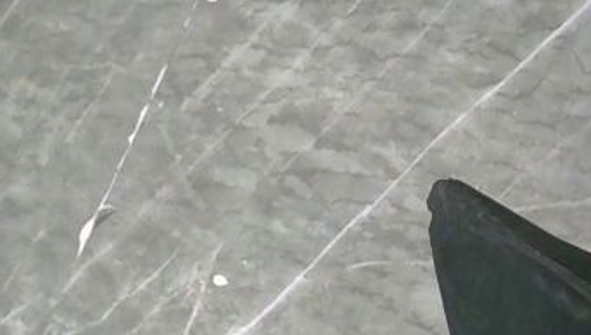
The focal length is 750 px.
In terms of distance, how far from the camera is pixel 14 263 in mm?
413

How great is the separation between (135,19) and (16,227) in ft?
0.444

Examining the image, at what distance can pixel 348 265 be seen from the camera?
323mm

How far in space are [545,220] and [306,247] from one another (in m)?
0.099

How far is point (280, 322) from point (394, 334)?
5.2 cm

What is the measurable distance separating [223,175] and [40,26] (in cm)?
16.7

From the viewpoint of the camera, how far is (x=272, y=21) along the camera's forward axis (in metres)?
0.360

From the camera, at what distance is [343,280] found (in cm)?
32.3

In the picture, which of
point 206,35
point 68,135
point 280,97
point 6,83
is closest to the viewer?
point 280,97

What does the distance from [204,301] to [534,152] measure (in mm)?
160

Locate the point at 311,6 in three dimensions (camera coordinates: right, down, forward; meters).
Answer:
(0.007, -0.077, 0.351)

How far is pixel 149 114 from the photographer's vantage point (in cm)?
38.6

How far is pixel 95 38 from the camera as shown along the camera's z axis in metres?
0.413

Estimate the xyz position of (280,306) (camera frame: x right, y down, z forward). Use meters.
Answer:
(-0.007, 0.060, 0.334)

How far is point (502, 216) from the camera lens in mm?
121

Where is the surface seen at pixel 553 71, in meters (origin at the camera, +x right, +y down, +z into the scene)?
(0.099, -0.038, 0.296)

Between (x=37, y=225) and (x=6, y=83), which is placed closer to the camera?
(x=37, y=225)

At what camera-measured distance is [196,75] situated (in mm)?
376

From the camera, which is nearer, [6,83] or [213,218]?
[213,218]

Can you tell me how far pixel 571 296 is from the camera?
0.298ft

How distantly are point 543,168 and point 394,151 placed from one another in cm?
6.0

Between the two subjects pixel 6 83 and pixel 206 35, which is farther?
pixel 6 83

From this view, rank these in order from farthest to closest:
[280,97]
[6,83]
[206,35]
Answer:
[6,83]
[206,35]
[280,97]
